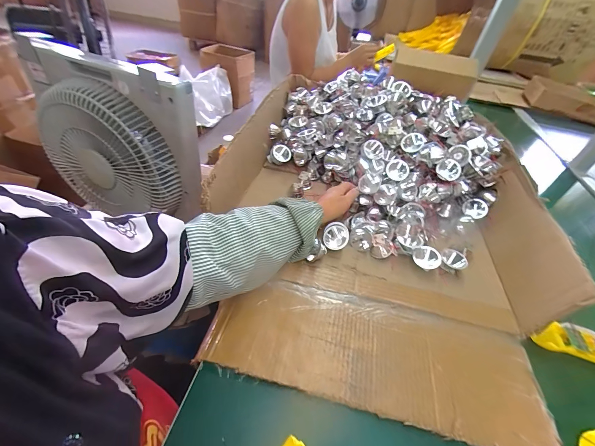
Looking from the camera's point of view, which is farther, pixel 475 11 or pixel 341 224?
pixel 475 11

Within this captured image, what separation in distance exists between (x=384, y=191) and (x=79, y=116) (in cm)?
57.6

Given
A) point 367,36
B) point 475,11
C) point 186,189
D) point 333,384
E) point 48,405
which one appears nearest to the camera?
point 48,405

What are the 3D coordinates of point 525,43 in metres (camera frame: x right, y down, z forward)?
(1.234, -0.976, 1.491)

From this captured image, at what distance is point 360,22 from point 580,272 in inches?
99.32

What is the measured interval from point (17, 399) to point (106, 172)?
1.663ft

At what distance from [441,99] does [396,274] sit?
473 millimetres

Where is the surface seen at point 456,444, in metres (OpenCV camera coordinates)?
(0.181, 0.253, 0.314)

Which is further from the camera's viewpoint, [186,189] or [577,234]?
[577,234]

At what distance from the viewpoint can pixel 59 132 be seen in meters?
0.54

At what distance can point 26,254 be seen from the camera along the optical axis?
15.8 cm

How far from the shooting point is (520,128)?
1328mm

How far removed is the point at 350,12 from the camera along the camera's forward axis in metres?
2.06

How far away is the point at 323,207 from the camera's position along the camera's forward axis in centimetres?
48.2

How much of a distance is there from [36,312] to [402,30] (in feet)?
8.15

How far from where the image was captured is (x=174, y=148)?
532 mm

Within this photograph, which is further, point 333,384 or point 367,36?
point 367,36

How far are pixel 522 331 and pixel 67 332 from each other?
21.53 inches

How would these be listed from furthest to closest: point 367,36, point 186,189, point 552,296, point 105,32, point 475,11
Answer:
point 367,36 > point 475,11 > point 105,32 > point 186,189 > point 552,296

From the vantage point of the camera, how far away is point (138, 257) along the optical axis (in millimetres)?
230

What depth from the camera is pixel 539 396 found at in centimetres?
35.2

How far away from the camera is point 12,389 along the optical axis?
0.505 ft

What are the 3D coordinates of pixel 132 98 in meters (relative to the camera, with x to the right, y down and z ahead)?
(-0.288, -0.219, 0.481)
